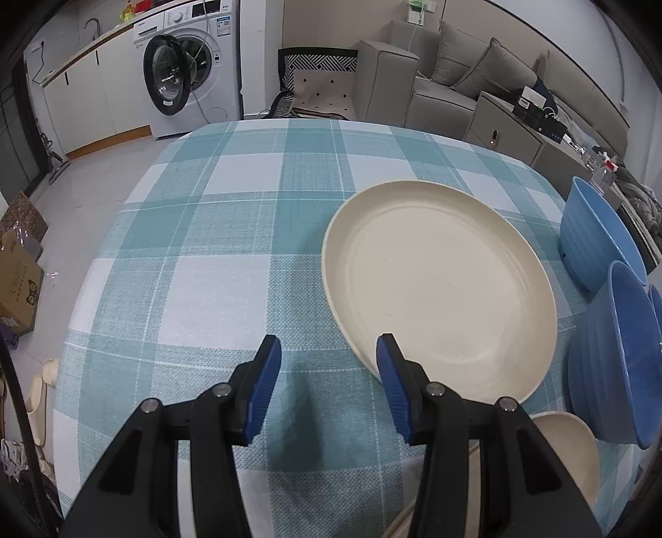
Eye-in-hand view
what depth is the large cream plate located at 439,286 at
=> 179 mm.
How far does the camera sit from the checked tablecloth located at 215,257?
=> 178 mm.
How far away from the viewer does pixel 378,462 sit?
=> 111 mm.
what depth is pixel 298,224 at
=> 203 mm.
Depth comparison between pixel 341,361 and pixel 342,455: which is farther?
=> Pixel 341,361.
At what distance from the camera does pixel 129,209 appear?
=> 201 mm.
